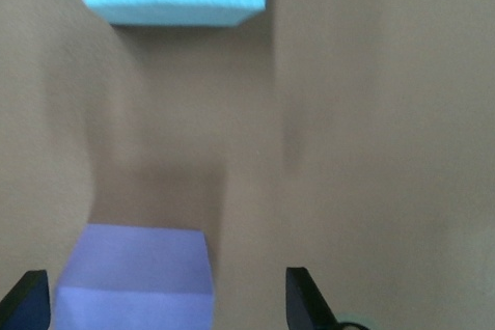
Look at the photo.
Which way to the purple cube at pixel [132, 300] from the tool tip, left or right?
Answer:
Left
